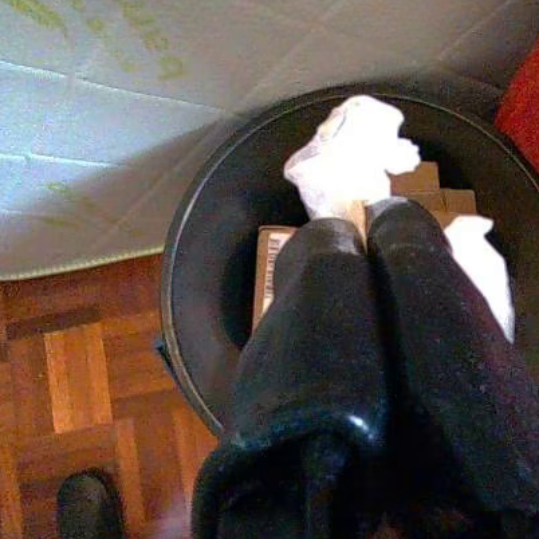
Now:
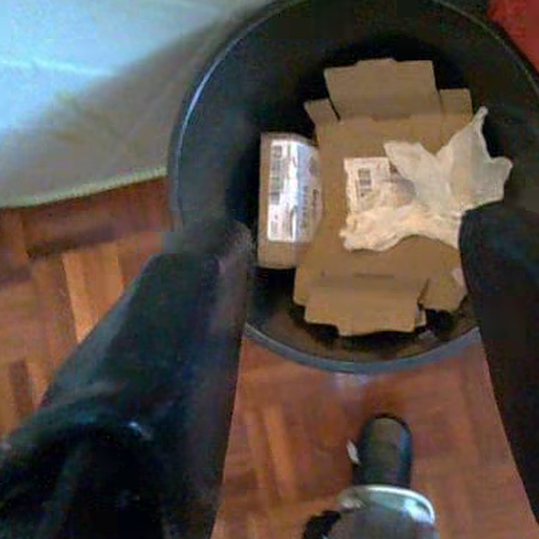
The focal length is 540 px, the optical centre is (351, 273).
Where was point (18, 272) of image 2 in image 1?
out of view
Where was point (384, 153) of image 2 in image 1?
hidden
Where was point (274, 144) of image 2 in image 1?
[271, 236]
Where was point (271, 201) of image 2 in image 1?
[266, 296]
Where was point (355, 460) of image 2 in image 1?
out of view
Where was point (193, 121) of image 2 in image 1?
[190, 220]
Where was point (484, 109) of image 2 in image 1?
[492, 216]
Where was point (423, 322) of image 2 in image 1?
hidden
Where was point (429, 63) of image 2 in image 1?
[434, 165]
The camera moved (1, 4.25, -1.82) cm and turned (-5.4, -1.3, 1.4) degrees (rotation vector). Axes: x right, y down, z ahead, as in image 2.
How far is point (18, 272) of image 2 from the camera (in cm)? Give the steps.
Match in image 1: out of view, so can't triangulate
Estimated depth ≈ 69.9 cm
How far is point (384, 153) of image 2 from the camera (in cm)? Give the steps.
Match in image 1: hidden, so can't triangulate
Estimated depth ≈ 50.6 cm
